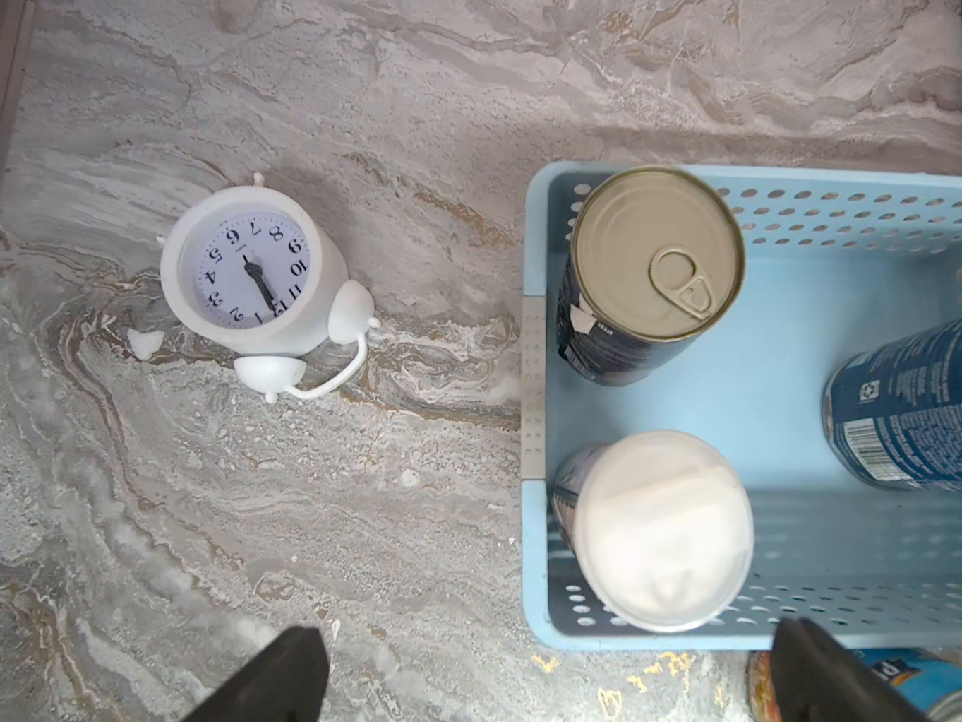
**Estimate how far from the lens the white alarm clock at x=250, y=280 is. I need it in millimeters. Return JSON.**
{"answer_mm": 271}

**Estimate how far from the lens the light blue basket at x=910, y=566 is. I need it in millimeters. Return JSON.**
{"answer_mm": 291}

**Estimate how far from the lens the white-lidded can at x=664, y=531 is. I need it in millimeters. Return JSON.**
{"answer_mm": 168}

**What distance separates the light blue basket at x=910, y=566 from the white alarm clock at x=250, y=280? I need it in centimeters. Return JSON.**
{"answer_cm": 42.4}

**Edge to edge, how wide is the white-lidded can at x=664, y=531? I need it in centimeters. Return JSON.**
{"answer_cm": 6.5}

